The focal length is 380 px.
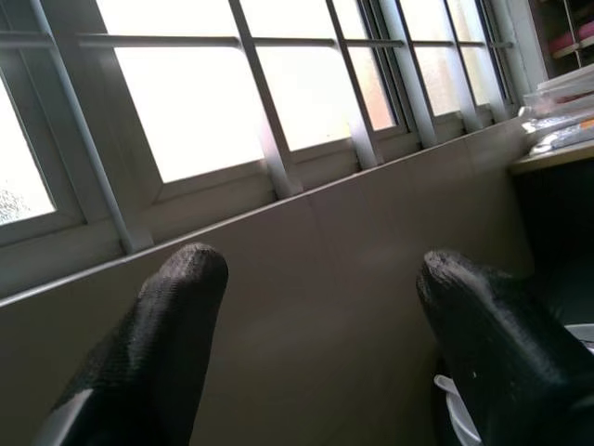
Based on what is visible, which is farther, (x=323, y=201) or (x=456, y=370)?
(x=323, y=201)

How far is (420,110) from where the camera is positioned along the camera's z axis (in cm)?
72.8

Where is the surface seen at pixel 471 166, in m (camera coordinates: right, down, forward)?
(0.293, -0.095, 0.643)

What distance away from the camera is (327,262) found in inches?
15.81

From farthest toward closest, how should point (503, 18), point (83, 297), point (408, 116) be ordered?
point (503, 18) → point (408, 116) → point (83, 297)

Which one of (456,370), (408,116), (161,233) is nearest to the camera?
(456,370)

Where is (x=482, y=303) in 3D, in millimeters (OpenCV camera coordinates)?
(35, 15, 72)

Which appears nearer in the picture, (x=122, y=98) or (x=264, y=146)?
(x=122, y=98)

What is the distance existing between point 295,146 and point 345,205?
135 mm

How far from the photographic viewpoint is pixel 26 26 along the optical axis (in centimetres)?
32.0

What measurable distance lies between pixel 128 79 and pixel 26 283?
8.33 inches

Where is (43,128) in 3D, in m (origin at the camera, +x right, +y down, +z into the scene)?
(-0.218, -0.080, 0.320)

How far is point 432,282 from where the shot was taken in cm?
9.2

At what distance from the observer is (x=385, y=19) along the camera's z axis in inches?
28.83

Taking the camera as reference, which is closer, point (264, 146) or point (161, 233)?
point (161, 233)

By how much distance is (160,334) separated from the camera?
0.07m

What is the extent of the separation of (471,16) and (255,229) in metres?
0.95

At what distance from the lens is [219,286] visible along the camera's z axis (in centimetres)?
10.2

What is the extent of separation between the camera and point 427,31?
82.6 cm

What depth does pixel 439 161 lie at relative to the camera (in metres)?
0.57

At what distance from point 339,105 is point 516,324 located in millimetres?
560

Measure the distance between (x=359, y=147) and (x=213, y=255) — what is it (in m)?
0.51

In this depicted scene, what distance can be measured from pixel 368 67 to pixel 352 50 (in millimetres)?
50
